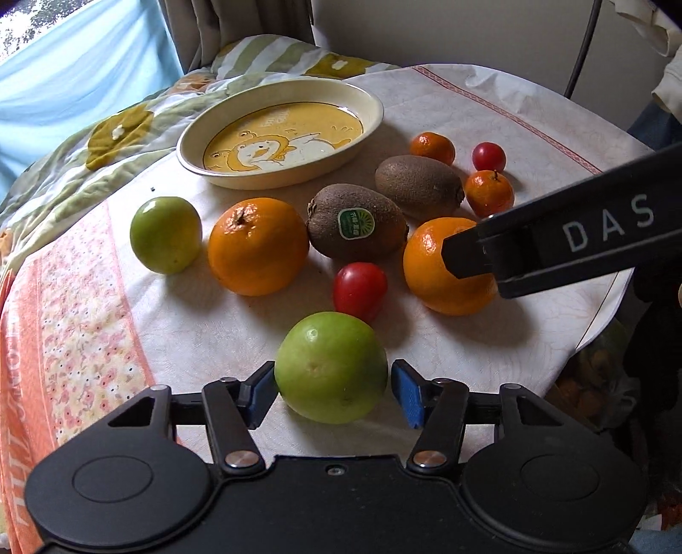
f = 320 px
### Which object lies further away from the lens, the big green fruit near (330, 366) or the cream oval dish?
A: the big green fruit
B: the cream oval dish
B

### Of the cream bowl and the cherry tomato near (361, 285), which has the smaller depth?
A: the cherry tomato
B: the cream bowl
A

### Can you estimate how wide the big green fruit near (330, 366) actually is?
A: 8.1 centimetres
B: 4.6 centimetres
B

